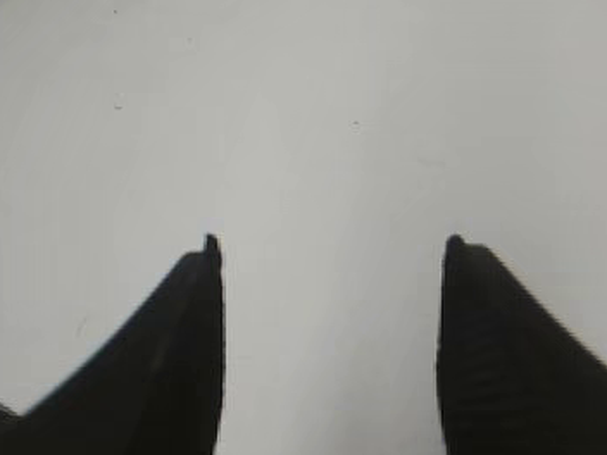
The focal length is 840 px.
Prompt: Check which of pixel (561,6) and pixel (350,440) is farther from the camera.
[a] pixel (561,6) [b] pixel (350,440)
Response: a

Prompt: How far is pixel (490,133) from me, looking through this camera?
[a] 395 millimeters [b] 775 millimeters [c] 1522 millimeters
Response: a

Prompt: Which one is more distant from the lens: pixel (218,378) or pixel (376,350)?
[a] pixel (376,350) [b] pixel (218,378)
Response: a

Prompt: At what distance from the camera does pixel (356,142) appear?
[a] 395 millimeters [b] 187 millimeters
Response: a

Prompt: Check whether the distance from the camera to pixel (518,324) is below 200 millimeters.
[a] No [b] Yes
Response: b

Prompt: How far off is pixel (356,142) from pixel (376,350)?
[a] 101 millimeters [b] 19 millimeters [c] 33 millimeters [d] 58 millimeters
Response: a

